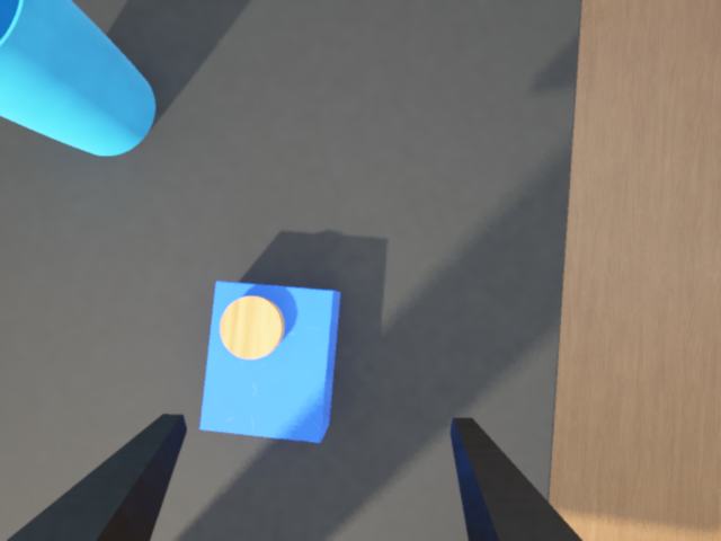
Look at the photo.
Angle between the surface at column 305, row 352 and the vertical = 90 degrees
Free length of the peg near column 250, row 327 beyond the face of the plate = 8mm
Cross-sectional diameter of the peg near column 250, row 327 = 37mm
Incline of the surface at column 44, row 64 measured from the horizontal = 89 degrees
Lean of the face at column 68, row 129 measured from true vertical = 3 degrees
